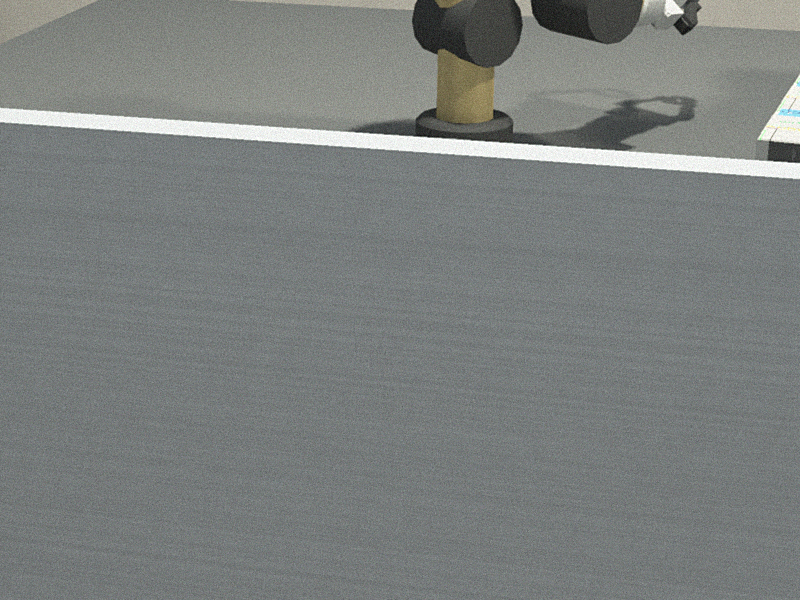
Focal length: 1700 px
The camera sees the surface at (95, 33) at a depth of 219 centimetres.
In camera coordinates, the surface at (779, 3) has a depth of 410 centimetres.
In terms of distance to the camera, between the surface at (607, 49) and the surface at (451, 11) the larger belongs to the surface at (607, 49).
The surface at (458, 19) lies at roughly 158 centimetres from the camera.
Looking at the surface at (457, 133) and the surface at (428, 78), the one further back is the surface at (428, 78).
